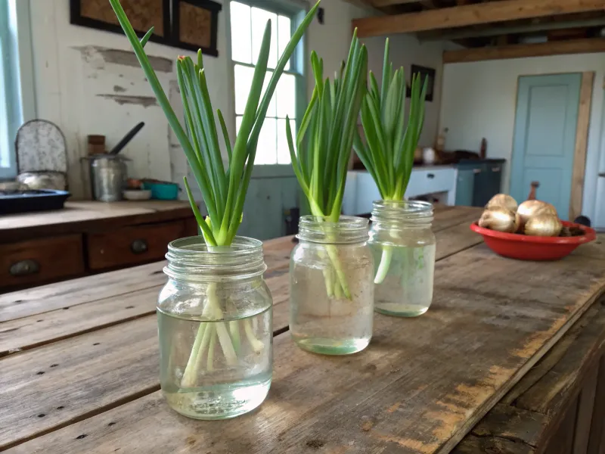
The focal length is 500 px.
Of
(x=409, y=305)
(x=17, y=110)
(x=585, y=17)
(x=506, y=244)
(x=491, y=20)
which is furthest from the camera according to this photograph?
(x=585, y=17)

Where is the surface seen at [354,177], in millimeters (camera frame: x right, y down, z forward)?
(426, -407, 4105)

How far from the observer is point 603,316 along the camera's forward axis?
1012 millimetres

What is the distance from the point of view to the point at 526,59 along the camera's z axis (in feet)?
18.8

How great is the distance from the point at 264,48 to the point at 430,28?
156 inches

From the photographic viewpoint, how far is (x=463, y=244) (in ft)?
4.84

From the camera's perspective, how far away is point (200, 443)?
0.47 meters

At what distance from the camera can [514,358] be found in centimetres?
68

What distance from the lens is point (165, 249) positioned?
222cm

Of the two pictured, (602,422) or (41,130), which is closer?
(602,422)

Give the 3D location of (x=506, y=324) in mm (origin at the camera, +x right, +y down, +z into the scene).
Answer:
(330, 159, 810)

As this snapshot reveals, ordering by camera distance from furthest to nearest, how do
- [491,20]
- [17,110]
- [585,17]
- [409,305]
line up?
[585,17] → [491,20] → [17,110] → [409,305]

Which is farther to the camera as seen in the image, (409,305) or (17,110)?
(17,110)

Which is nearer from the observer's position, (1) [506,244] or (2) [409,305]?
(2) [409,305]

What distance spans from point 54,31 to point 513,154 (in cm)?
510

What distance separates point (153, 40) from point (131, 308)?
7.75ft

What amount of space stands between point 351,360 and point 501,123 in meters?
5.95

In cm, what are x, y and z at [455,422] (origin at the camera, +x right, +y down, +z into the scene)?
(16, 20, 51)

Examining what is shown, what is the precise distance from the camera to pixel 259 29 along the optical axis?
3.62m

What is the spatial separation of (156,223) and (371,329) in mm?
1663

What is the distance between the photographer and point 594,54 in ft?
17.6

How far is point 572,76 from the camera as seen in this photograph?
216 inches

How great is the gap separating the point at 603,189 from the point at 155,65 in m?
4.89
